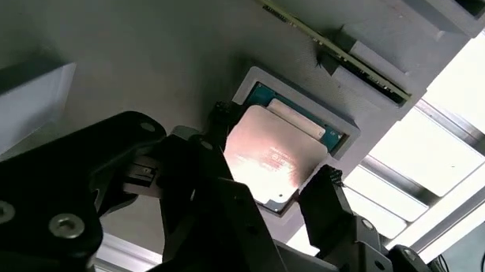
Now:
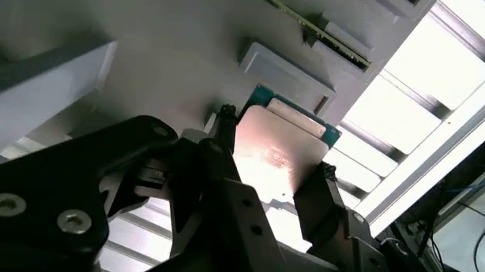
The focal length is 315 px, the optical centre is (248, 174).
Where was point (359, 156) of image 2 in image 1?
[381, 199]
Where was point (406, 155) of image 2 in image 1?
[439, 197]
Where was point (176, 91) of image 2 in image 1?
hidden
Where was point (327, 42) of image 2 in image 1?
[352, 68]
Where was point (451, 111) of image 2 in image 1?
out of view
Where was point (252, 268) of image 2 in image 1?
on the gripper
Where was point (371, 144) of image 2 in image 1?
[397, 185]
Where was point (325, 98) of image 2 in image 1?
[345, 135]
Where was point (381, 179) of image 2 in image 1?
[407, 224]
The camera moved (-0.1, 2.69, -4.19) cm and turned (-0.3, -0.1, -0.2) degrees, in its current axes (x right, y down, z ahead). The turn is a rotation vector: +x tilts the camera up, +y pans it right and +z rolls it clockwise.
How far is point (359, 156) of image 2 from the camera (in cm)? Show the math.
In image 1: (381, 199)
Lens distortion: small
With the camera's turn undone = (381, 199) rotated by (0.3, 0.1, 0.2) degrees = (382, 198)
Shift in y = 198 − 156 = 42 px
Pixels from centre = 198 − 174 = 24 px
Depth = (focal length × move down − pixels from centre × move ahead) / shift = (315 × 2.69 − 24 × (-4.19)) / 42 = (847.35 − (-100.56)) / 42 = 947.91 / 42 = 22.6 cm
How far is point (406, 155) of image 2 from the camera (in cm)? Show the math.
In image 1: (439, 197)
Lens distortion: small
With the camera's turn undone = (439, 197) rotated by (0.3, 0.1, 0.2) degrees = (440, 196)
Shift in y = 196 − 155 = 41 px
Pixels from centre = 196 − 174 = 22 px
Depth = (focal length × move down − pixels from centre × move ahead) / shift = (315 × 2.69 − 22 × (-4.19)) / 41 = (847.35 − (-92.18)) / 41 = 939.53 / 41 = 22.9 cm
